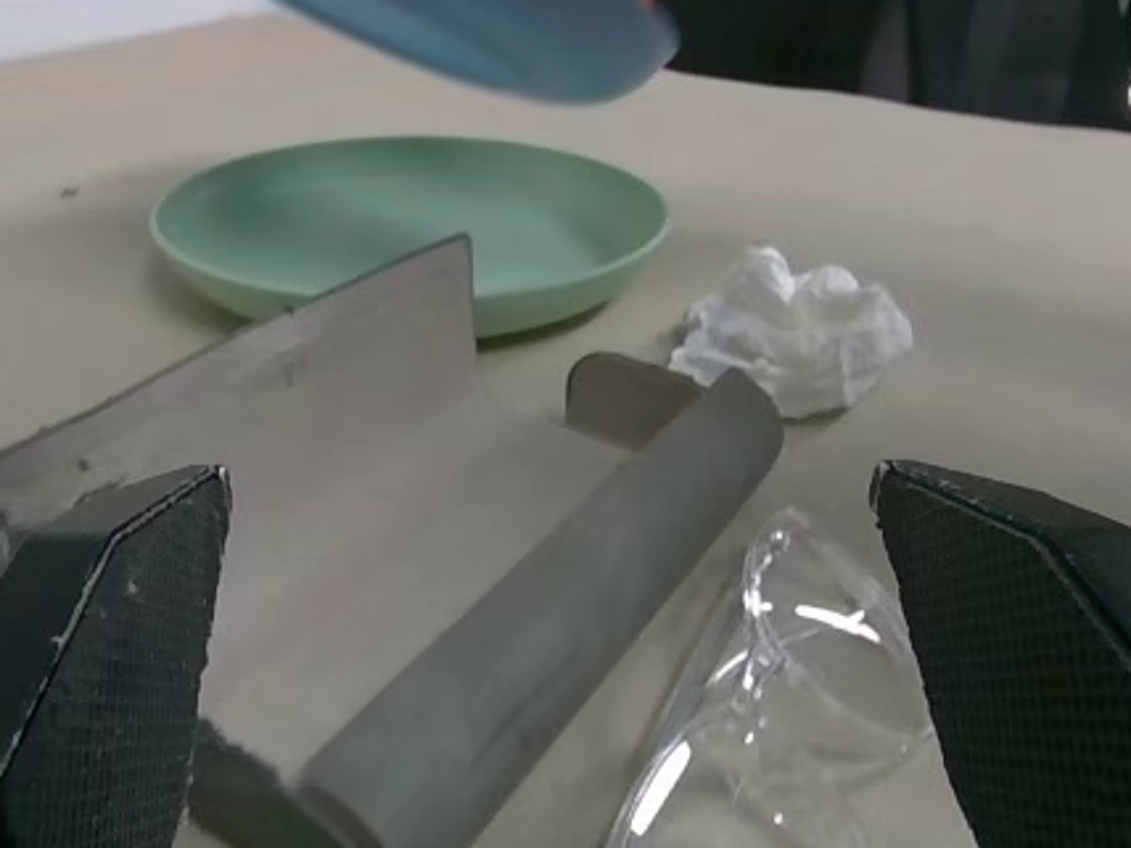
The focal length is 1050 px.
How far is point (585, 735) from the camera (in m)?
0.191
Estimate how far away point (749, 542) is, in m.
0.239
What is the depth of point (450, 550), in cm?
23.6
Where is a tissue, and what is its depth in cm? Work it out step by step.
Location: (817, 339)
Edges: (703, 297), (881, 370)
Span in pixels = √((881 − 703)² + (370 − 297)²) = 192 px
Actual span ≈ 6.0 cm
Depth = focal length × actual span ÷ span in pixels = 1050 × 6.0 ÷ 192 = 32.8 cm
